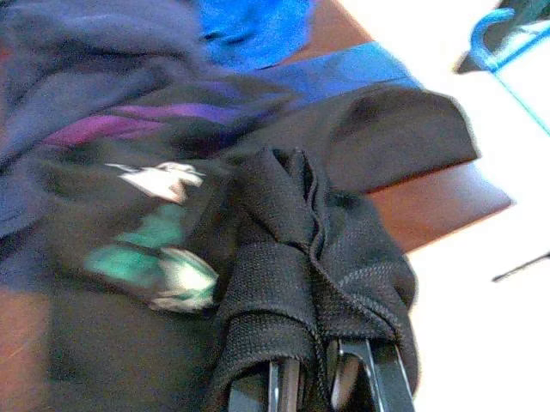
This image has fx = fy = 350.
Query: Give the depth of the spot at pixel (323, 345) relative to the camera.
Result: 2.7 inches
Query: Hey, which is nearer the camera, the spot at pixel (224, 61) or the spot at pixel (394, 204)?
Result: the spot at pixel (394, 204)
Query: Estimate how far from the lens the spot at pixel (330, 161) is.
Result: 8.9 inches
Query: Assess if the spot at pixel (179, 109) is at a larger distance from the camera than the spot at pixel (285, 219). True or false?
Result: true
